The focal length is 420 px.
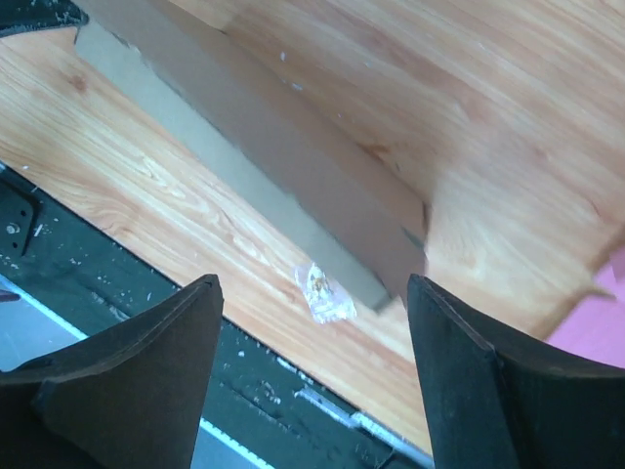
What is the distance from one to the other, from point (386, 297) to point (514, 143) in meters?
0.167

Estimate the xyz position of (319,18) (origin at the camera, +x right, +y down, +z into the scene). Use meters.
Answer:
(0.005, -0.151, 0.291)

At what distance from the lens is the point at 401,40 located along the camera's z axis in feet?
0.923

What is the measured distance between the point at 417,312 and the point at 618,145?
22.9 cm

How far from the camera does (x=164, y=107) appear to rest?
194 mm

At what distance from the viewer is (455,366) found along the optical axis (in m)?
0.093

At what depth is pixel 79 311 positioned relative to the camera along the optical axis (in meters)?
0.431

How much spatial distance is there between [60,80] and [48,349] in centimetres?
29.3

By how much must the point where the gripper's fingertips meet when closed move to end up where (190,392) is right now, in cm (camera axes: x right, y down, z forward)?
(-2.7, 2.5, -3.8)

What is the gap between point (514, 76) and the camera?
0.886 feet

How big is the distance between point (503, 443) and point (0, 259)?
1.703 feet

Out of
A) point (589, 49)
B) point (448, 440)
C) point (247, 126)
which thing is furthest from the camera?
point (589, 49)

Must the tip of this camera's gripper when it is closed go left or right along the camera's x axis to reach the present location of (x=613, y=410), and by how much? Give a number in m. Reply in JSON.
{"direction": "right", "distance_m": 0.040}

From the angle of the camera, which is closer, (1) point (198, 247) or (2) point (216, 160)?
(2) point (216, 160)

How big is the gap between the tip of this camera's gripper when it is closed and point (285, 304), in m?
0.225

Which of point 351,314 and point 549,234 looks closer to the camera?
point 549,234

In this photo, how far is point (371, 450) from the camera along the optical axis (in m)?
0.392

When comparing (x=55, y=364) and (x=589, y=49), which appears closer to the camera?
(x=55, y=364)

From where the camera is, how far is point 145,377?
0.273 ft

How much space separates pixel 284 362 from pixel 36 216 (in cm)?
28.4

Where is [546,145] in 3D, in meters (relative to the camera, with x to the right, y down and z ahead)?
(0.156, -0.060, 0.277)

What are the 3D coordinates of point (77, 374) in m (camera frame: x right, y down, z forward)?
(-0.035, 0.021, 0.062)

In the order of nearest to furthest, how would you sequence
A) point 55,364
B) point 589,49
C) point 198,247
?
point 55,364, point 589,49, point 198,247

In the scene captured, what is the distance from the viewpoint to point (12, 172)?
1.339 ft

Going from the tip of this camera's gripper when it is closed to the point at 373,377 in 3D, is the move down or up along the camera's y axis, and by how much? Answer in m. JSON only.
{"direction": "down", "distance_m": 0.109}

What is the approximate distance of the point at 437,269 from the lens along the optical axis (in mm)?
323

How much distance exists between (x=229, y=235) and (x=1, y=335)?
33.2 centimetres
